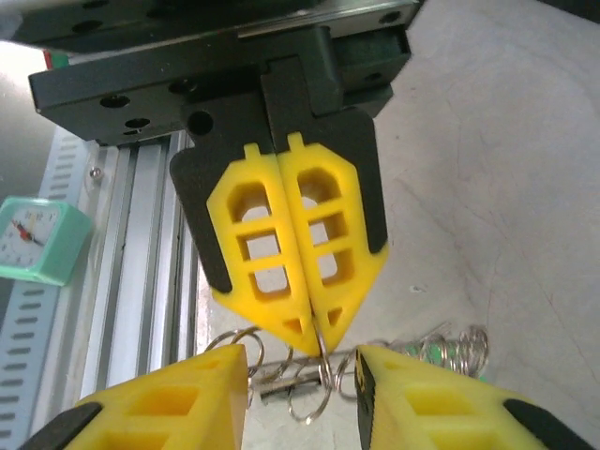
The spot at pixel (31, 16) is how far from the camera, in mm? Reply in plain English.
The spot at pixel (31, 16) has a depth from the camera of 68 mm.

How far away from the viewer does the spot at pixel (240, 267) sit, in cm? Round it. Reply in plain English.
The estimated depth of the spot at pixel (240, 267) from the camera is 10 cm.

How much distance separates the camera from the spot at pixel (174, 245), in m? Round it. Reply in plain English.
The spot at pixel (174, 245) lies at roughly 0.30 m from the camera.

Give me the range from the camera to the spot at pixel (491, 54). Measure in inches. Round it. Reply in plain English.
The camera sees the spot at pixel (491, 54) at a depth of 14 in.

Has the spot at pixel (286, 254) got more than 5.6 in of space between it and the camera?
No.

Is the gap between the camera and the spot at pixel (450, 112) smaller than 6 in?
No.

